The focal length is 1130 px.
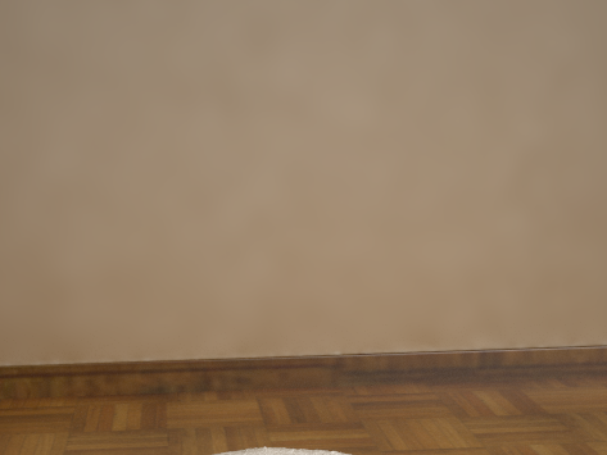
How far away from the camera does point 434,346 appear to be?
11.3ft

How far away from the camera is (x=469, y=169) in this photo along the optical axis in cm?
340

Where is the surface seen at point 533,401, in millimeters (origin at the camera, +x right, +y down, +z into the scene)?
(650, 495, 3241)

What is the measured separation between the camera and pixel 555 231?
345 cm

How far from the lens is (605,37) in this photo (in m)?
3.40

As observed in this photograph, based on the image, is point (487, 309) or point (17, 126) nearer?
point (17, 126)

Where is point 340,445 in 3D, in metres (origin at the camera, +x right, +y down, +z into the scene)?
(0.09, 0.55, 2.84)

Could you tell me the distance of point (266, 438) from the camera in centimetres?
290

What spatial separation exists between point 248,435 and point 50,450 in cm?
50

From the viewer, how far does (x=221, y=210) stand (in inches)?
131

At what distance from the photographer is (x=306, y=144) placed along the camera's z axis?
3.33 metres

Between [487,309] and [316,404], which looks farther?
[487,309]

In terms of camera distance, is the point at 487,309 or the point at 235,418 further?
the point at 487,309

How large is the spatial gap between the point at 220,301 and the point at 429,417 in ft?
2.31

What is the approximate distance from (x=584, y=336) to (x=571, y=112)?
0.69m

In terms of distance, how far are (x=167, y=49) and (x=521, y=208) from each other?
115cm

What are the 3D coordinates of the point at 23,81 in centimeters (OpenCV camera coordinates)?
(-80, -42, 320)

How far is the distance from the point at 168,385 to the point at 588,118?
148cm

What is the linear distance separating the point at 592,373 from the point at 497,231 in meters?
0.54

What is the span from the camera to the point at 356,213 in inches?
133

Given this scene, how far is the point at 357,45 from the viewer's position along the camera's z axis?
10.9 ft
